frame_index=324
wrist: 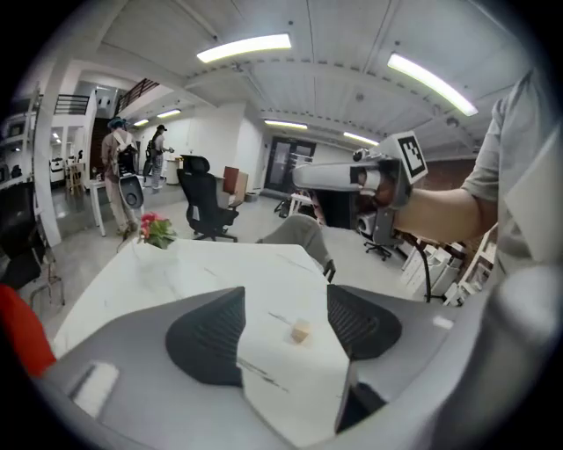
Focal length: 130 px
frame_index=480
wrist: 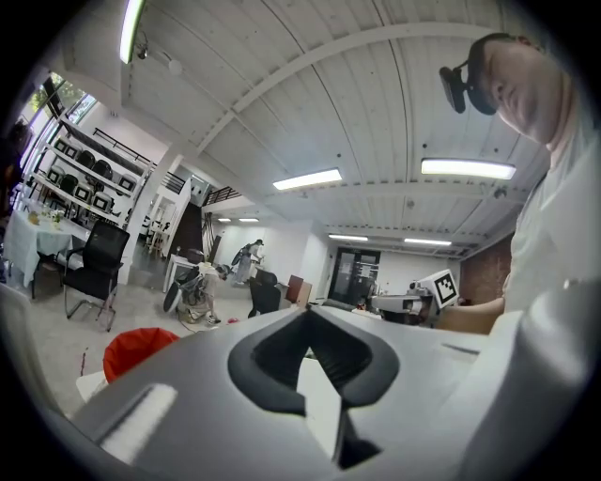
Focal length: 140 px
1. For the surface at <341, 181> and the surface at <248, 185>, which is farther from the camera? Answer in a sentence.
Of the surface at <341, 181> and the surface at <248, 185>, the one with the larger depth is the surface at <248, 185>.
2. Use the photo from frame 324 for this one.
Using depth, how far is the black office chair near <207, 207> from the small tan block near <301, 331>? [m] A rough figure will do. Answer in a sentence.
The distance of the black office chair near <207, 207> from the small tan block near <301, 331> is about 1.4 m.
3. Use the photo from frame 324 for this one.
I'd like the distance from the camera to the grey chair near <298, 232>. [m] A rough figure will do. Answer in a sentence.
The estimated depth of the grey chair near <298, 232> from the camera is 1.0 m.
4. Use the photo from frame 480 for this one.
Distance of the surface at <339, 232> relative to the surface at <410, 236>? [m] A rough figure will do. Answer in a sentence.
The 3D distance between the surface at <410, 236> and the surface at <339, 232> comes to 2.2 m.
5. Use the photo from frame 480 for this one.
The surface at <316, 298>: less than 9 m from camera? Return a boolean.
True
